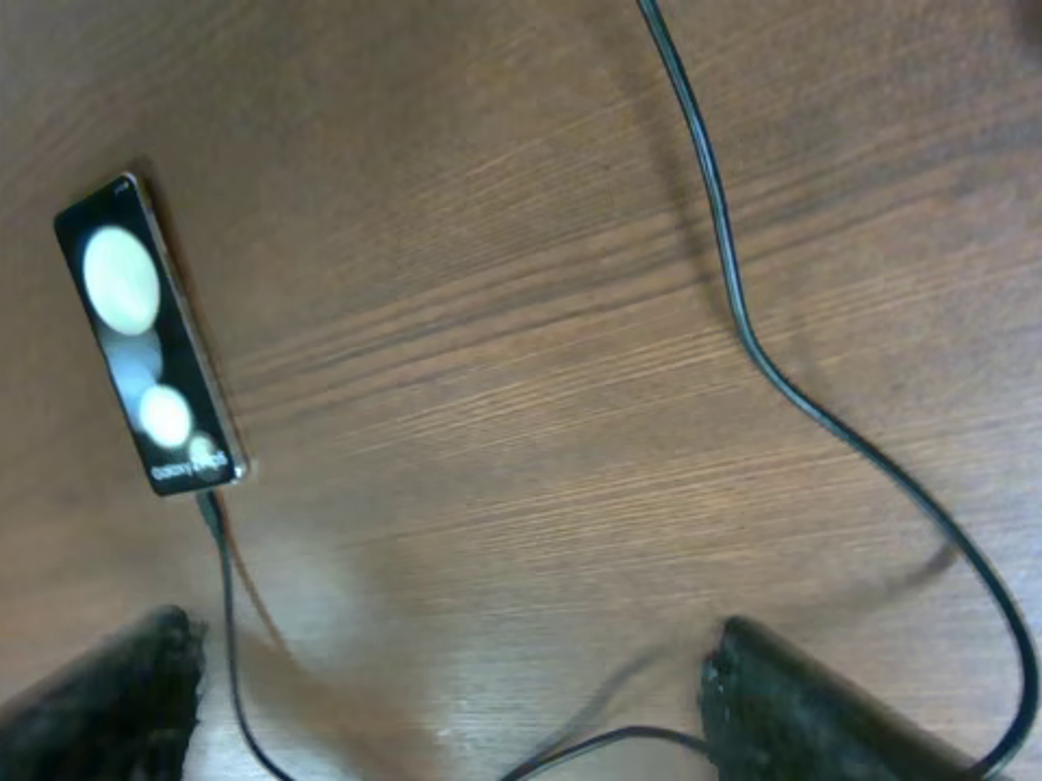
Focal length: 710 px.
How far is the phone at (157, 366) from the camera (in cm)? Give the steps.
Real size ≈ 16.4 cm
Edges: (94, 193), (202, 488)
Size in pixels = √((202 − 94)² + (488 − 193)²) = 314 px
Depth = focal length × real size ÷ size in pixels = 710 × 16.4 ÷ 314 = 37.1 cm
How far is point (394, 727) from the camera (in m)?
0.369
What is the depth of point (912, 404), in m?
0.231
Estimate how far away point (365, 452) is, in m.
0.334
